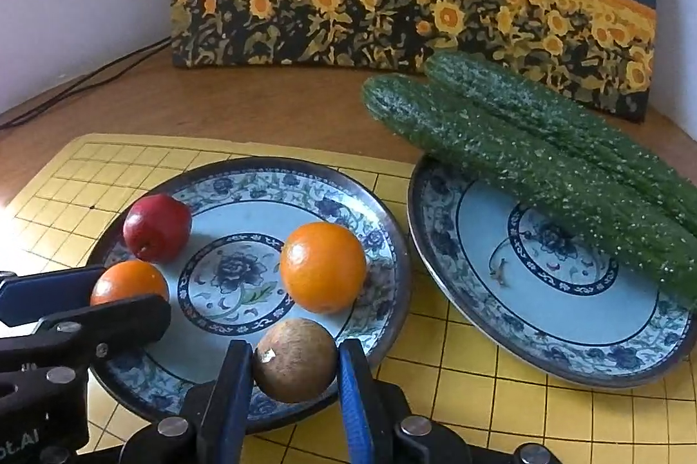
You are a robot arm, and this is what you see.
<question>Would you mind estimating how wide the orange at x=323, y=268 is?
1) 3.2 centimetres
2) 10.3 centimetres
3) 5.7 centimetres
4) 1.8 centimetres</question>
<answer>1</answer>
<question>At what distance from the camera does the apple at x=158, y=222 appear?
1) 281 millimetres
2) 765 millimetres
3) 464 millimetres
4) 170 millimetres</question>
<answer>4</answer>
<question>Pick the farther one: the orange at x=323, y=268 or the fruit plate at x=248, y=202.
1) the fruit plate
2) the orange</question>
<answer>1</answer>
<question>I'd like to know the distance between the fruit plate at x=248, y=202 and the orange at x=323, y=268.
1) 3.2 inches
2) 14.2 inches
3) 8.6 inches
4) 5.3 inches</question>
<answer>1</answer>
